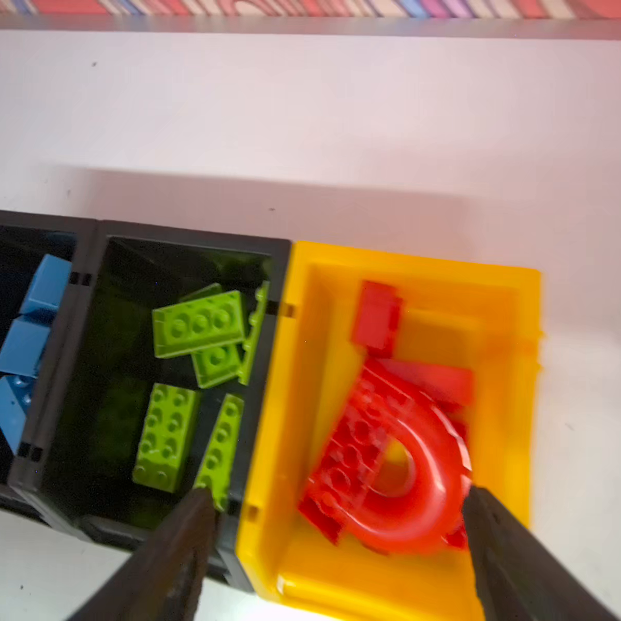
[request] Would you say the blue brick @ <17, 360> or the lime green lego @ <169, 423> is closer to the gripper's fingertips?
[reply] The lime green lego.
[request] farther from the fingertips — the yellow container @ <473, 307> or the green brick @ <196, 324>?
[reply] The green brick.
